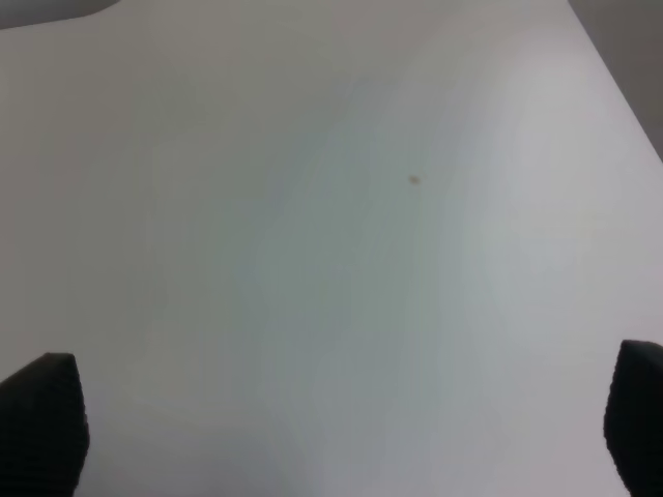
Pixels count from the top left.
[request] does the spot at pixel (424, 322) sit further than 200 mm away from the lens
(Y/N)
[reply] Y
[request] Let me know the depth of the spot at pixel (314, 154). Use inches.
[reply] 17.2 in
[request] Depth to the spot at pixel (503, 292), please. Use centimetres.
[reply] 35.7 cm
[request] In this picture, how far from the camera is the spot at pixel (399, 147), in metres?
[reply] 0.437 m
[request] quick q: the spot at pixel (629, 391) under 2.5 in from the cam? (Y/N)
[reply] N
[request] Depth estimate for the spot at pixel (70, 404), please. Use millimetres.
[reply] 112 mm
